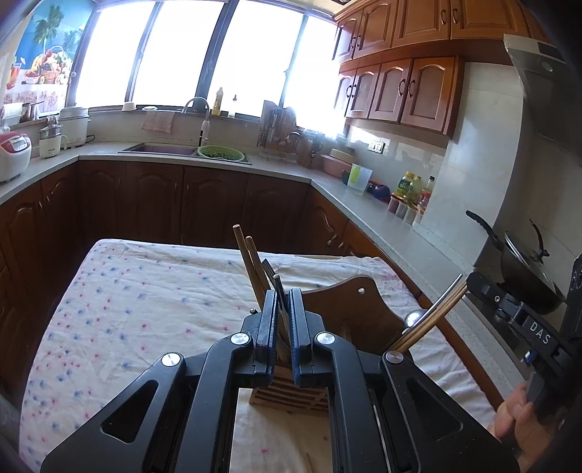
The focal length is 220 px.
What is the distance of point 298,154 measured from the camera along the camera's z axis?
5.094ft

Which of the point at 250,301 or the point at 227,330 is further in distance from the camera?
the point at 250,301

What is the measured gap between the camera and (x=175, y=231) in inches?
47.46

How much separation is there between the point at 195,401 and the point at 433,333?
0.52m

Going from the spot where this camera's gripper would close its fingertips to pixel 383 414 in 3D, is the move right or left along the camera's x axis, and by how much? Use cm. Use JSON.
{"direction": "right", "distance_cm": 3.4}

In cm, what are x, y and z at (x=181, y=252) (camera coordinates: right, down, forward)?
(-20.7, 2.8, 44.2)

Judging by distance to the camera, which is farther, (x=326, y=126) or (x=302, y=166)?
(x=326, y=126)

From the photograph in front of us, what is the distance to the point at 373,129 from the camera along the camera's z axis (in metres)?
1.49

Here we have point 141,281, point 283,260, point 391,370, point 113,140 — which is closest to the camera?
point 391,370

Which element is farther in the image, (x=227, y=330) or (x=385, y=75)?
(x=385, y=75)

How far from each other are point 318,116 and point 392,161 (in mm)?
797

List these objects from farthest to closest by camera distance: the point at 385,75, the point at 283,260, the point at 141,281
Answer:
the point at 385,75, the point at 283,260, the point at 141,281

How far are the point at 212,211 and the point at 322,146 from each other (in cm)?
97.9

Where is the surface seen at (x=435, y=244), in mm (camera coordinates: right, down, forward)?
(628, 23, 751)

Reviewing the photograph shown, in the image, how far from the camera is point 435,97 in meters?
0.66

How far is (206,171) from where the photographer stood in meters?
1.09

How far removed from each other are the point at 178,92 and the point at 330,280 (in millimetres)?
1793

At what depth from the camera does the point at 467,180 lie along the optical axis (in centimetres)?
60.7

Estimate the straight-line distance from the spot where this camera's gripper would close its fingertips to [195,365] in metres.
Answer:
0.07

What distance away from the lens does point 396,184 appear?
1.25 metres

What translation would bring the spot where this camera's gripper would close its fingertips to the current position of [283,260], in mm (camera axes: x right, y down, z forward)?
(8, 14, 379)

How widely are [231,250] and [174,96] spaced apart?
64.33 inches

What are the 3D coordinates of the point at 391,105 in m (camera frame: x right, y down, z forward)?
(0.595, -0.714, 0.941)

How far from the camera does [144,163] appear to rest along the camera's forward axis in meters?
0.97

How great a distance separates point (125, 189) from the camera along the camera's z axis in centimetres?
100.1

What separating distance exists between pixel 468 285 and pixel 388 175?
4.545ft

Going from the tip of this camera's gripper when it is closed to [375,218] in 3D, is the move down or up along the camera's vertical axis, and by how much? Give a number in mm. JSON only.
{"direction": "up", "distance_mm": 116}
